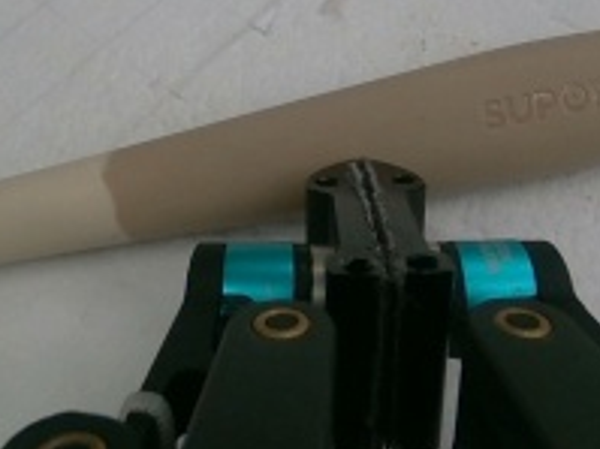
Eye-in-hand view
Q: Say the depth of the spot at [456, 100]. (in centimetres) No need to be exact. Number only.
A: 10
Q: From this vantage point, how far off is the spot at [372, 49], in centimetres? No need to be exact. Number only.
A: 14
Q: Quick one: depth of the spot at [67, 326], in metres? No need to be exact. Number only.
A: 0.11
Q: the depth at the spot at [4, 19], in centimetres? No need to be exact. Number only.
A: 14
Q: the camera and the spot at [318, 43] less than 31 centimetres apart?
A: yes
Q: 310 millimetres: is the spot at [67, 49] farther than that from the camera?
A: no
